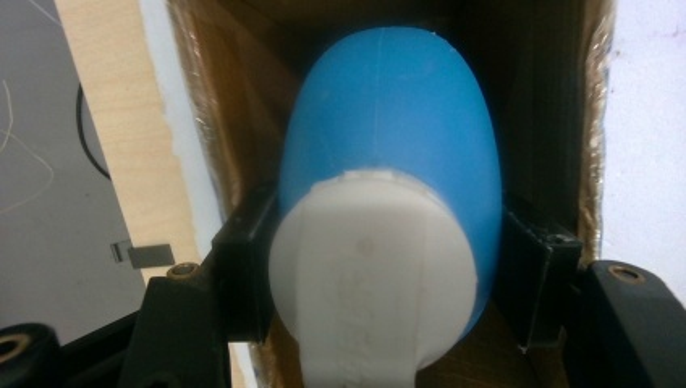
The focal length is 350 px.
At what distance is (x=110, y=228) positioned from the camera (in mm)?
1149

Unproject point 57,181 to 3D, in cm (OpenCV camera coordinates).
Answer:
(-93.0, -4.1, 113.2)

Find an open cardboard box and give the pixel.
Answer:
(235, 122)

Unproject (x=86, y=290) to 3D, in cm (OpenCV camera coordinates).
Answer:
(-91.3, 34.1, 123.7)

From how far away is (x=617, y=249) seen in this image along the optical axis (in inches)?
9.50

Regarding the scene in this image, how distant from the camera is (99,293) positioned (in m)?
1.234

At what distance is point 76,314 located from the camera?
1.277m

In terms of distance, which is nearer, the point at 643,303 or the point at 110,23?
the point at 643,303

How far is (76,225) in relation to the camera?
116.6cm

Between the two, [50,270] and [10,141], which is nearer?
[10,141]

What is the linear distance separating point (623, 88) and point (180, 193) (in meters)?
0.332

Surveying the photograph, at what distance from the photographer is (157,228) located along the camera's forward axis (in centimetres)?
31.4

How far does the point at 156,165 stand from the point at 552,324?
1.009 feet

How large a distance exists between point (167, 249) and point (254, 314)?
27.8 centimetres

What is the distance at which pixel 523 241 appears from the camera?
3.07 inches

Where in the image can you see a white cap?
(369, 257)

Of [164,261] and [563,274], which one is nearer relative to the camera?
[563,274]

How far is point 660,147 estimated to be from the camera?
0.728 ft

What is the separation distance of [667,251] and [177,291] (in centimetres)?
30.5
